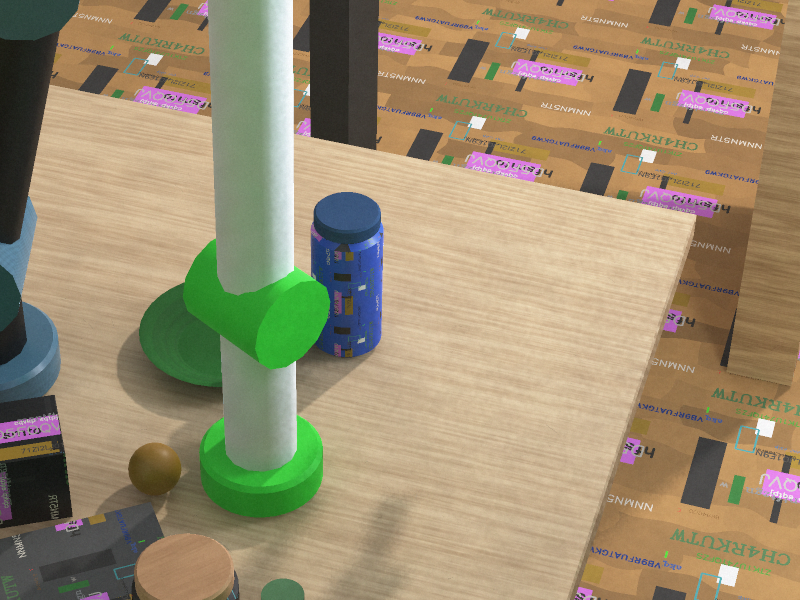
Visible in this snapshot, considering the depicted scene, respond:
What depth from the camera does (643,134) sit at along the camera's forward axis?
11.293 ft

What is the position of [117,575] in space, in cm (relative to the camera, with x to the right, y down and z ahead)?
(-21.8, 21.2, 156.4)

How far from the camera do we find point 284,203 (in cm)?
146.9

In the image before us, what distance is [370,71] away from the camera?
3.014 metres

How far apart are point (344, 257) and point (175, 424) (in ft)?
0.660

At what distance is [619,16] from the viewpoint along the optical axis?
146.75 inches

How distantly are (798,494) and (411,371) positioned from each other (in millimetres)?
1170

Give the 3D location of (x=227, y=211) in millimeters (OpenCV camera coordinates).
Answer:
(-125, -64, 1468)

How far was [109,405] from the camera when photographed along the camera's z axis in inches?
68.25

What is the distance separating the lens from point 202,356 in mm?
1778

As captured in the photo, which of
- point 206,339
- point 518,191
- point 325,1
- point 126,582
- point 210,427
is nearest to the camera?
point 126,582

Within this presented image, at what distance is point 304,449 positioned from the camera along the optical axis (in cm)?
164.8

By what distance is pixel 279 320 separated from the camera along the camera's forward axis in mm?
1512

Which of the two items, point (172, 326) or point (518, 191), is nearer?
point (172, 326)

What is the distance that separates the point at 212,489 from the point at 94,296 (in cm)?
28.9

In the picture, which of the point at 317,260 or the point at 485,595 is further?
the point at 317,260

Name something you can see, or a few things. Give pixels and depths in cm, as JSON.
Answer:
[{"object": "jar", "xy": [349, 271], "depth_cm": 171.7}]

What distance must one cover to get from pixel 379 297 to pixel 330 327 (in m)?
0.050
